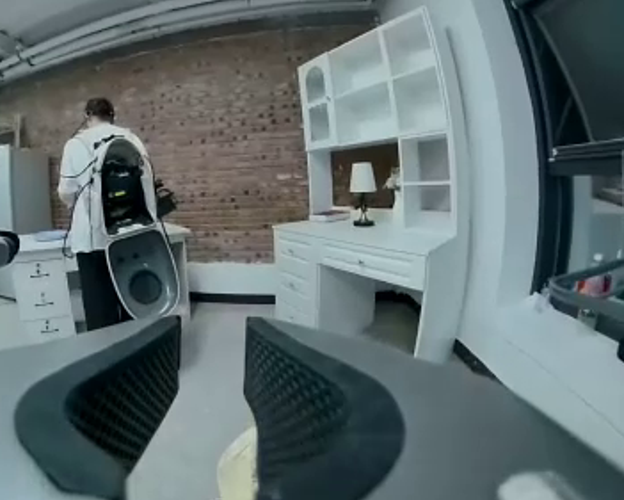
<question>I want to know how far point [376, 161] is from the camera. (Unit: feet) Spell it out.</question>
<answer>seven feet</answer>
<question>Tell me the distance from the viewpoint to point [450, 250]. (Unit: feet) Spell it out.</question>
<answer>four feet</answer>
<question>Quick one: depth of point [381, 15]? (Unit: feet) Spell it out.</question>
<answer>six feet</answer>
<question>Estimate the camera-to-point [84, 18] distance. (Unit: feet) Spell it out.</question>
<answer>five feet</answer>
